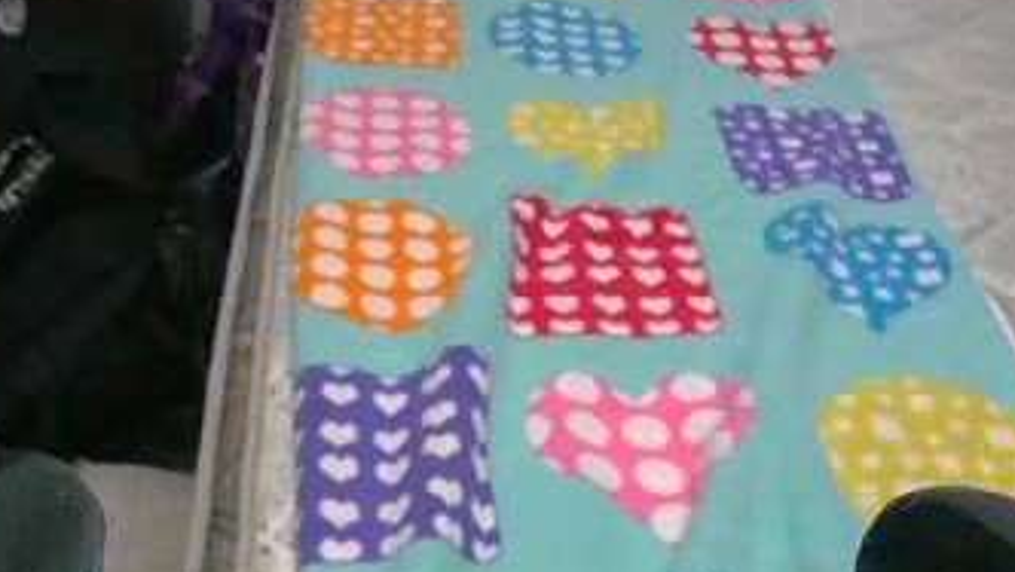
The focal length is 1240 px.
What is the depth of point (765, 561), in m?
0.598
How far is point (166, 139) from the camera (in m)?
1.135
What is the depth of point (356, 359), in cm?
69.4
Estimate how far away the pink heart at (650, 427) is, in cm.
71.2
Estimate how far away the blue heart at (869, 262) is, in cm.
85.7
